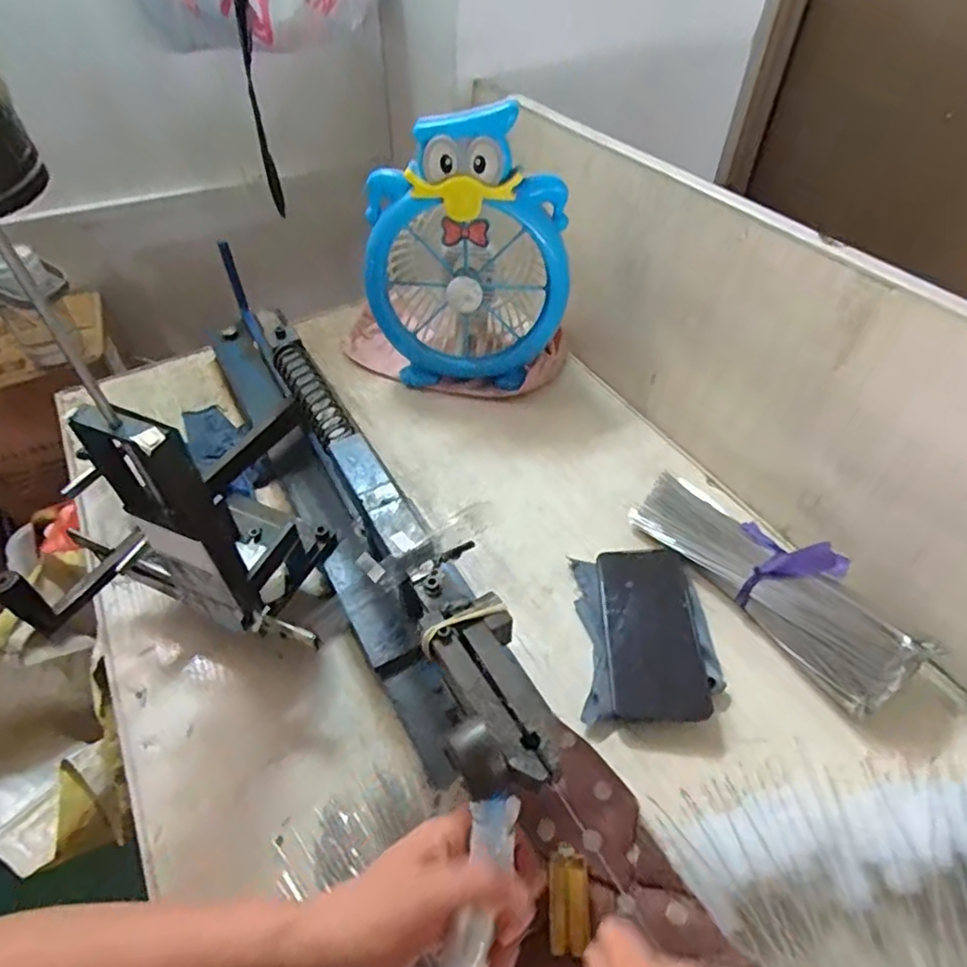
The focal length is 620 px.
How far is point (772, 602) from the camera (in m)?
0.512
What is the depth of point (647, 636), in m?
0.531
